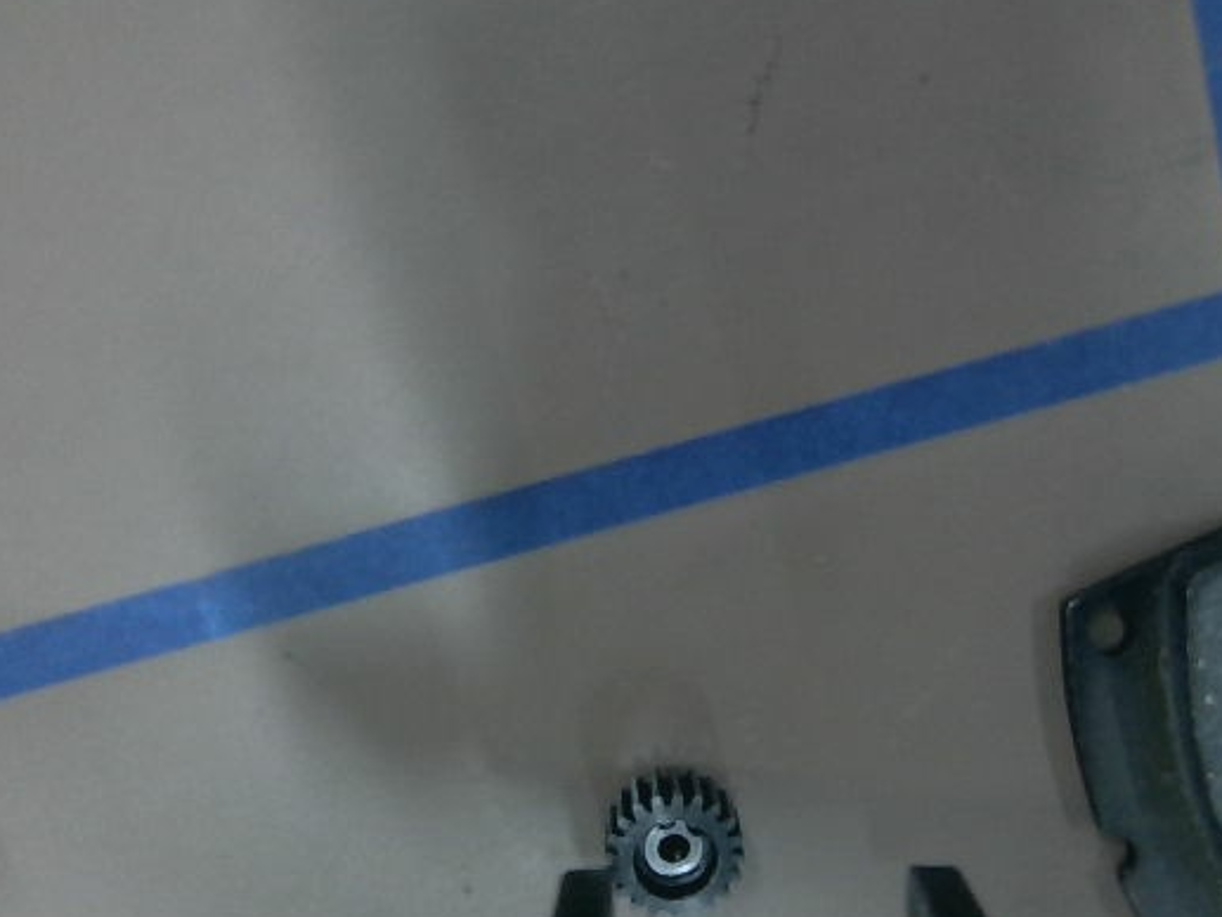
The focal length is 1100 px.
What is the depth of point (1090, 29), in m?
0.160
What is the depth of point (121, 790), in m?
0.172
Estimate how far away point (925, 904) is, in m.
0.145
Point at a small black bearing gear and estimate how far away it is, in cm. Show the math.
Pixel: (672, 828)
Endpoints: (657, 771), (691, 911)
Size in the image = √((691 - 657)² + (911 - 771)²) = 144 px
Actual size ≈ 2.2 cm
Distance = focal length · actual size / size in the image = 1100 · 2.2 / 144 = 16.8 cm
